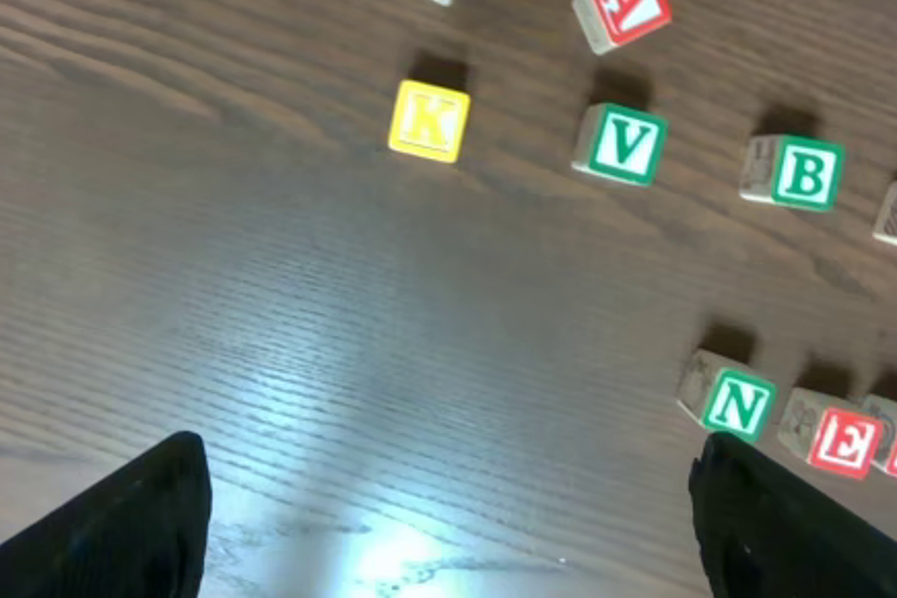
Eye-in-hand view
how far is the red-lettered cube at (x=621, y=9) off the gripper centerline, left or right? Just about 7.5 centimetres right.
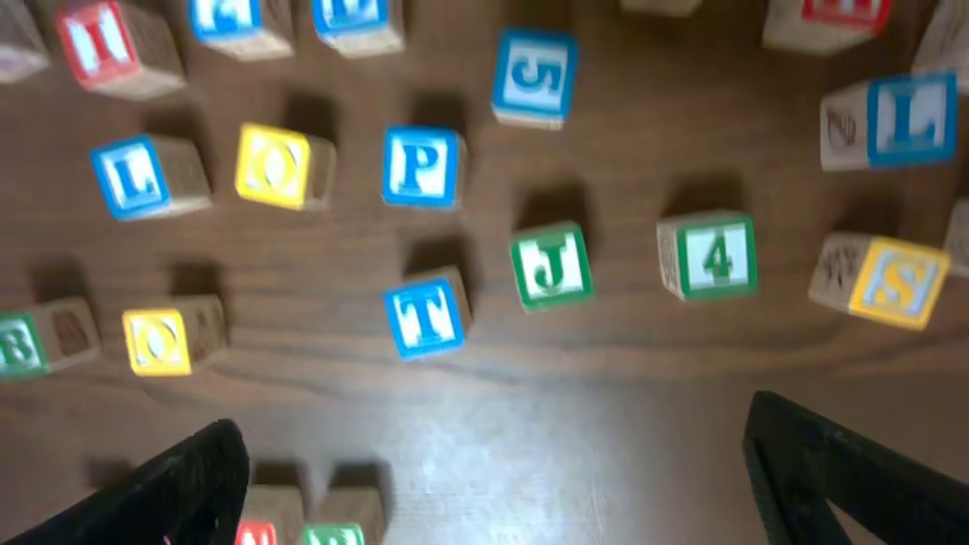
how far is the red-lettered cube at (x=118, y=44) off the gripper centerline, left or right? Just about 15.3 centimetres left.
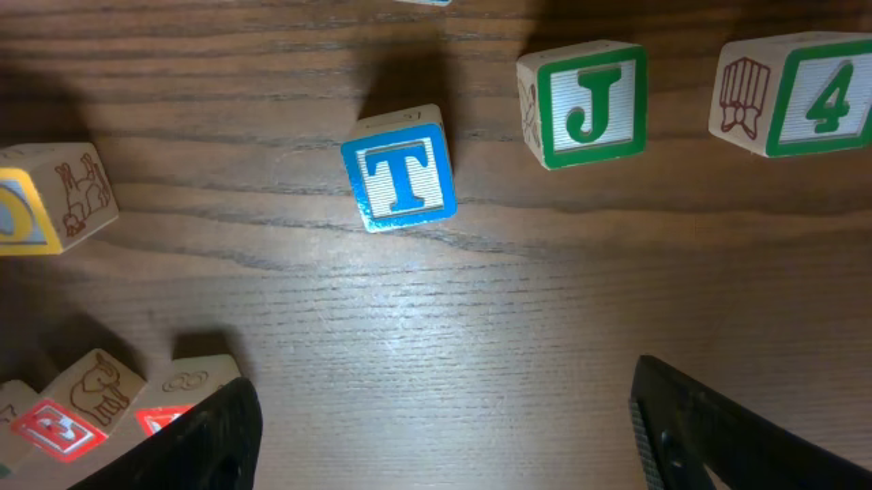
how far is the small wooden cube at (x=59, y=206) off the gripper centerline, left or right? Just about 12.1 centimetres left.
